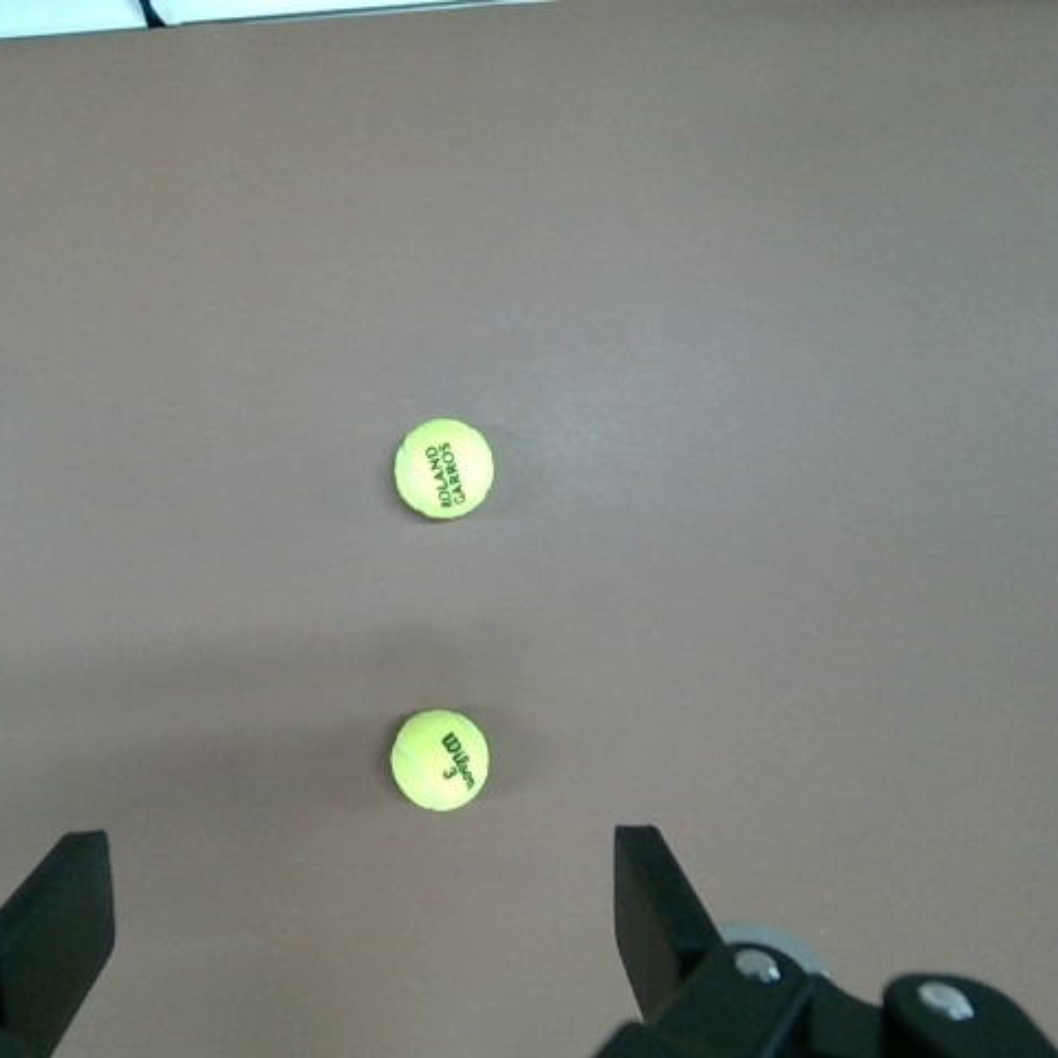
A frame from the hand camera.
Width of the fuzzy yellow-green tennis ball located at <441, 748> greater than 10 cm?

No.

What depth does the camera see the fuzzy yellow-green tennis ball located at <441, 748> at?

22.4 in.

